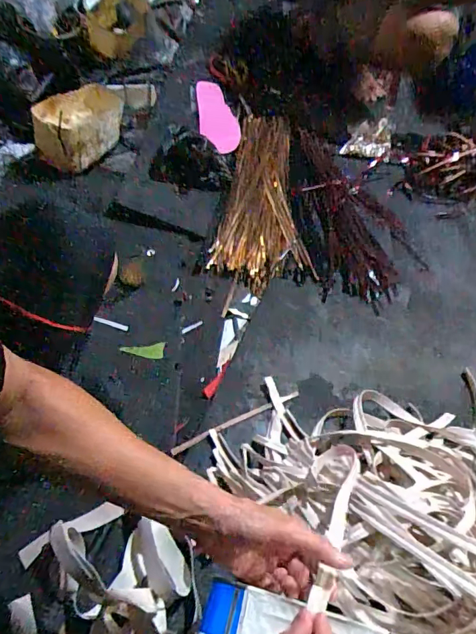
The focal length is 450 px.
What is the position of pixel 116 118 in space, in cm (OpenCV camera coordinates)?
(-26.9, -44.2, 100.9)

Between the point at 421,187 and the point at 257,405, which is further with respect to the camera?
the point at 421,187

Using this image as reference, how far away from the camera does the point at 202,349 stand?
820 mm

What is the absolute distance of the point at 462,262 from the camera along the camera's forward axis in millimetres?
972

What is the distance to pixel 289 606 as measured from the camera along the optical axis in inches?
15.76

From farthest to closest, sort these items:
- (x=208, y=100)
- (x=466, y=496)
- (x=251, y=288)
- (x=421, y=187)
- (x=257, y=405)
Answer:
(x=208, y=100) > (x=421, y=187) > (x=251, y=288) > (x=257, y=405) > (x=466, y=496)

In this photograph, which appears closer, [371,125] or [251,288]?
[251,288]

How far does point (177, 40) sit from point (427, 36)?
678 mm

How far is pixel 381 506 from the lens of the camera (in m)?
0.542

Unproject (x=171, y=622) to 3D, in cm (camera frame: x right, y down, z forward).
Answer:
(-8.3, 38.0, 56.4)

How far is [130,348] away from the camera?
78.1cm

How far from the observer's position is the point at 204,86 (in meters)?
1.257

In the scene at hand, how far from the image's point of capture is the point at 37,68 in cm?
118.6

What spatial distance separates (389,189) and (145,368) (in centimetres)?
70.4

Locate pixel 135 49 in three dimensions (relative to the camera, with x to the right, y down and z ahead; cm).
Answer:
(-29.6, -76.8, 130.5)

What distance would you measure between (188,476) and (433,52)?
3.607ft

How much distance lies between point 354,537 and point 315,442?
16.5cm

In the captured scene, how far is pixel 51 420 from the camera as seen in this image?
401 millimetres

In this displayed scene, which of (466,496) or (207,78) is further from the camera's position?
(207,78)

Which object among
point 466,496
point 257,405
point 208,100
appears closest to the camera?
point 466,496

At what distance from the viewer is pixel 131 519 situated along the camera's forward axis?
0.632 m

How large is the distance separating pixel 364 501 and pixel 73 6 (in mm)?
1486

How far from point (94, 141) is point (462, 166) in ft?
2.784
